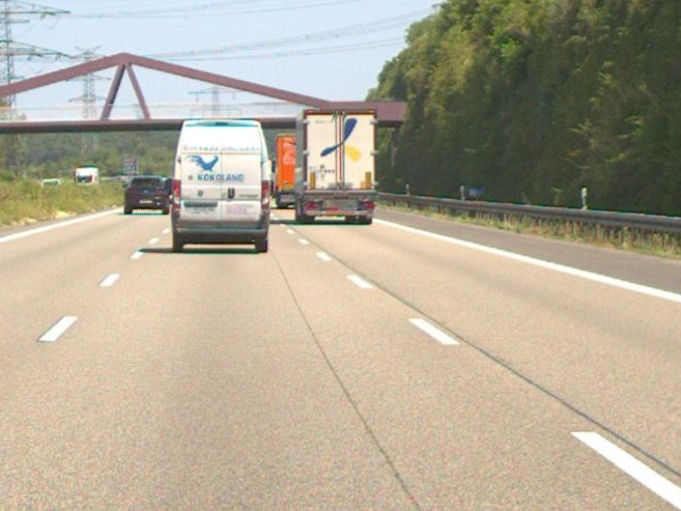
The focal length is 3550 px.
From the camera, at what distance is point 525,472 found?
1857cm

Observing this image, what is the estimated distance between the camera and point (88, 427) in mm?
21710

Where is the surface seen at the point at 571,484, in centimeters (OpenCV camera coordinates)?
(116, 114, 1796)

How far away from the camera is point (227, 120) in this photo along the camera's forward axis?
7247 cm

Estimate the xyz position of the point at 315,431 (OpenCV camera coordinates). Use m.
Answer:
(-0.15, 1.05, 21.26)

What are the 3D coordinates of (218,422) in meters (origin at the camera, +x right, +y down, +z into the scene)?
(-0.77, 1.04, 22.22)

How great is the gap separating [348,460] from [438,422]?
10.2 feet

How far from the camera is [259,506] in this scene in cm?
1663

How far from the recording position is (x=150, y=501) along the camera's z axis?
55.5ft

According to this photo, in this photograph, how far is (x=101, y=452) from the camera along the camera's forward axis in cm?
1988

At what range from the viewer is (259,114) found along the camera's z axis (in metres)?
72.4

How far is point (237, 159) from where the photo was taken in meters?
72.3

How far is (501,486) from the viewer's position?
700 inches
